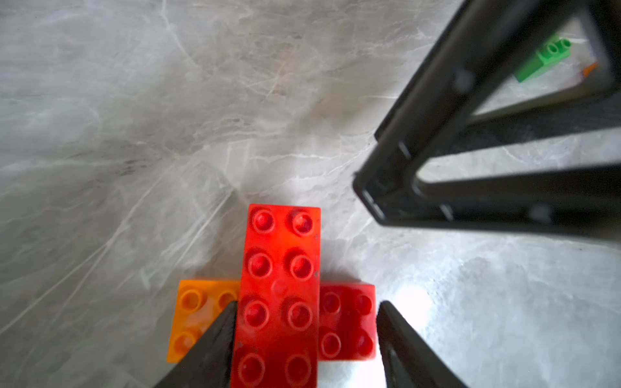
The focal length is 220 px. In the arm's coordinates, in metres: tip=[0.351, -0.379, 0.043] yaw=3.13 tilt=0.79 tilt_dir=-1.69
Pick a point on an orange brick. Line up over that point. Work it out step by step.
Orange brick: pixel (195, 312)
Going straight down, the gripper lands at: (309, 314)
Error right in the picture ≈ -0.052 m
Error up in the picture ≈ 0.000 m
Picture right, in the arm's axes = (cos(yaw), sin(yaw)) = (cos(3.13), sin(3.13)) = (-1.000, 0.012)
Picture up, in the arm's axes = (-sin(yaw), cos(yaw)) = (-0.012, -1.000)
Move = error right * picture right + error up * picture up = -0.052 * (-1.000, 0.012) + 0.000 * (-0.012, -1.000) = (0.052, -0.001) m
Target = tip + move = (0.351, -0.379) + (0.052, -0.001) = (0.403, -0.380) m
Length of the move = sqrt(0.052^2 + (-0.001)^2) = 0.052 m
Already lined up (within 0.02 m)? 0.052 >= 0.02, so no
